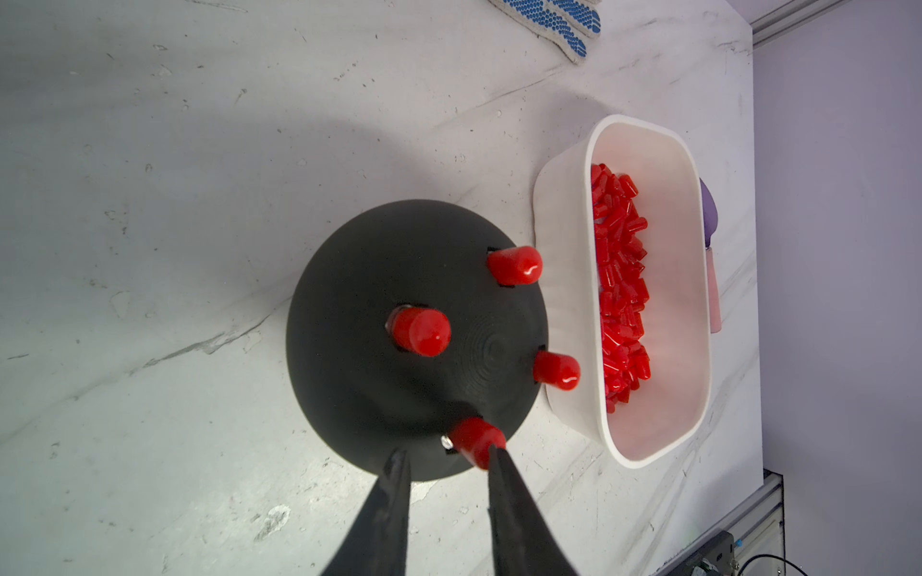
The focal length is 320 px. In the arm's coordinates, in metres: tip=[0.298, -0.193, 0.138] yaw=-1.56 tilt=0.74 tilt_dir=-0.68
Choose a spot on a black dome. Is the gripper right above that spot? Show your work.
Black dome: pixel (359, 279)
Spot straight below the gripper: (432, 449)
Offset right in the image ≈ -0.023 m
Offset up in the image ≈ 0.053 m
Image right, in the arm's axes = (cos(yaw), sin(yaw)) = (cos(-1.56), sin(-1.56)) = (0.011, -1.000)
Image up, in the arm's axes = (-sin(yaw), cos(yaw)) = (1.000, 0.011)
Move = offset right · image right + offset up · image up = -0.023 · (0.011, -1.000) + 0.053 · (1.000, 0.011) = (0.053, 0.024) m
Target = tip + move = (0.298, -0.193) + (0.053, 0.024) = (0.351, -0.169) m
Distance to move = √(0.053² + 0.024²) = 0.058 m
Lined up (within 0.02 m)? 0.058 ≥ 0.02, so no
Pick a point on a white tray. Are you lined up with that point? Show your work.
White tray: pixel (564, 210)
Spot straight below the gripper: (432, 449)
Offset right in the image ≈ 0.137 m
Offset up in the image ≈ 0.112 m
Image right, in the arm's axes = (cos(yaw), sin(yaw)) = (cos(-1.56), sin(-1.56)) = (0.011, -1.000)
Image up, in the arm's axes = (-sin(yaw), cos(yaw)) = (1.000, 0.011)
Move = offset right · image right + offset up · image up = 0.137 · (0.011, -1.000) + 0.112 · (1.000, 0.011) = (0.114, -0.136) m
Target = tip + move = (0.298, -0.193) + (0.114, -0.136) = (0.412, -0.329) m
Distance to move = √(0.114² + (-0.136)²) = 0.177 m
Lined up (within 0.02 m)? 0.177 ≥ 0.02, so no
